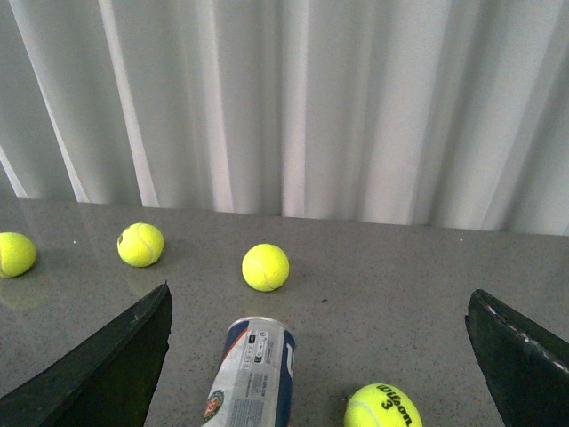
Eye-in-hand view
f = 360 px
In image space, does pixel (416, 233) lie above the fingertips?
yes
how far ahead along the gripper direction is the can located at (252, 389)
11.6cm
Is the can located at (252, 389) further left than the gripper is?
yes
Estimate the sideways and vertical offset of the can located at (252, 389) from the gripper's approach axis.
3.7cm left; 21.5cm down
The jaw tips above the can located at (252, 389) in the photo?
yes
